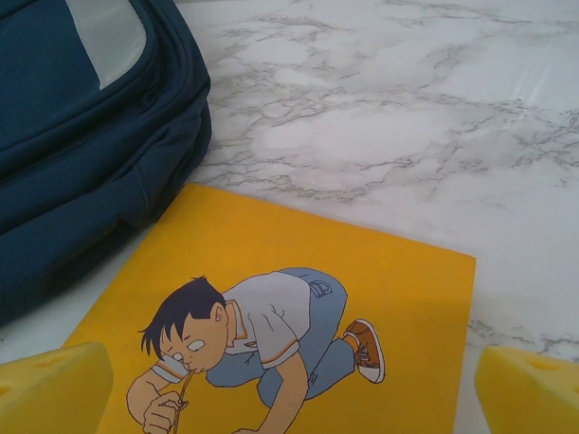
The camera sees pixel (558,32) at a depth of 297 mm.
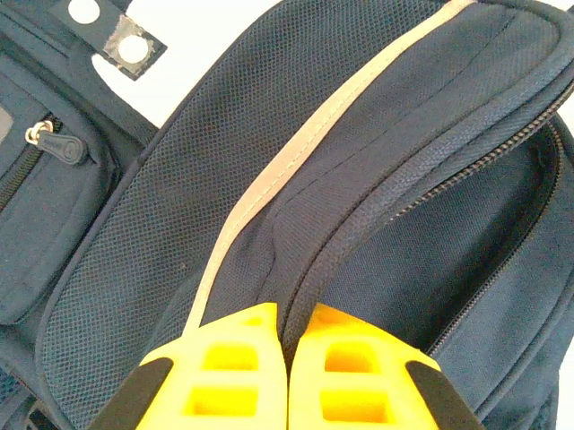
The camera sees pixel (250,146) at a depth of 164 mm.
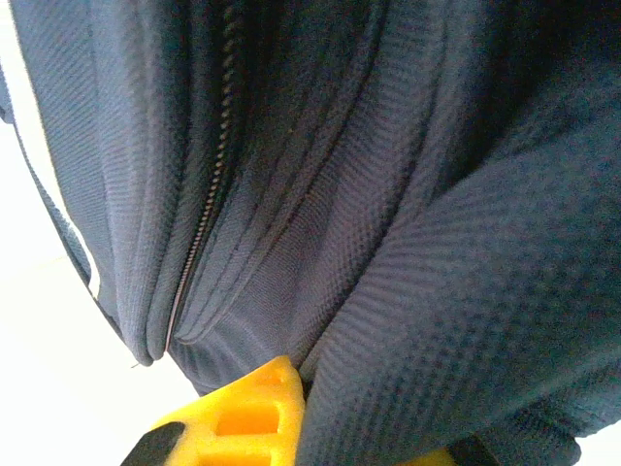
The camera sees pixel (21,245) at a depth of 613 mm.
